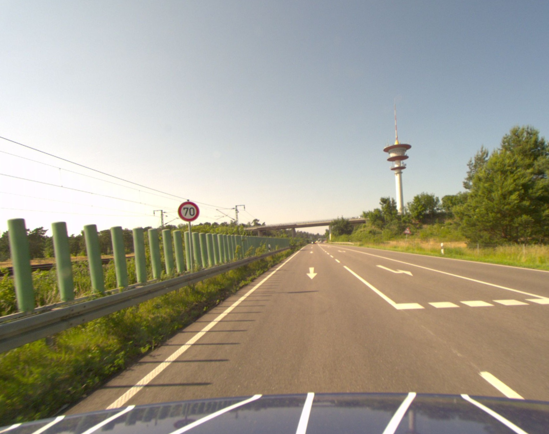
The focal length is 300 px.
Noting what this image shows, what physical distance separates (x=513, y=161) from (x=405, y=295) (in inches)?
901

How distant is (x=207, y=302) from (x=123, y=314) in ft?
9.50

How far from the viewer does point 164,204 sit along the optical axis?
29.8 ft

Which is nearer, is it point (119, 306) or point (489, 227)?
point (119, 306)

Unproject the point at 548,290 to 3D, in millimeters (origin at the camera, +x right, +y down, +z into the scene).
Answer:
(8060, 2140, 7712)

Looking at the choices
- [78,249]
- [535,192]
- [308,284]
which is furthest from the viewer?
[535,192]

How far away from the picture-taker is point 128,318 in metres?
6.11

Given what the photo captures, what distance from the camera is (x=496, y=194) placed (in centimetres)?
2147

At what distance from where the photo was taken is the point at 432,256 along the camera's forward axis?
23177 millimetres

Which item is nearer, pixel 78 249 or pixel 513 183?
pixel 78 249

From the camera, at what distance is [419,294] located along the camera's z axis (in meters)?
8.09

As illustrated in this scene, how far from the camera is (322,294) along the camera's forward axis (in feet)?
28.7

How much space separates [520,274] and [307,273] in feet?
30.0

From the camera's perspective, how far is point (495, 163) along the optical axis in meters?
23.3

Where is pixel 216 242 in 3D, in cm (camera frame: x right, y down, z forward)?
(-218, 107, 1202)

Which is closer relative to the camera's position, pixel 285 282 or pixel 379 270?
pixel 285 282

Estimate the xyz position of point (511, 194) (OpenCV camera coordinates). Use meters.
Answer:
(18.55, -1.75, 21.56)

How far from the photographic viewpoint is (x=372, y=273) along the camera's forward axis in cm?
1345

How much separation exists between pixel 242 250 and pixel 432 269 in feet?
32.1

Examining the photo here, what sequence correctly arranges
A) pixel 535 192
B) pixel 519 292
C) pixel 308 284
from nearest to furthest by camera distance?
pixel 519 292 < pixel 308 284 < pixel 535 192

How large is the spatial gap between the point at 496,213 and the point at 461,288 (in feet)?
59.7

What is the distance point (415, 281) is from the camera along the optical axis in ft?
34.8

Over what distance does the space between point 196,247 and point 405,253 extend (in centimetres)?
2443
